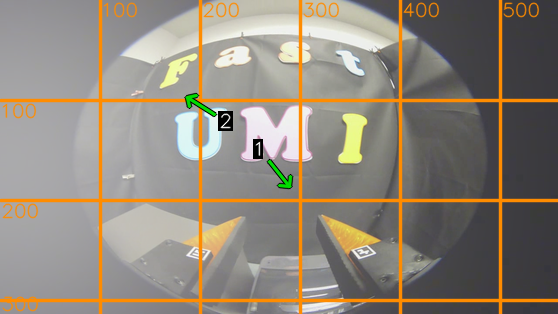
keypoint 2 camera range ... 21.8 inches
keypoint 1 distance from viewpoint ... 24.1 inches
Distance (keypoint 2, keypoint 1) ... 29.8 inches
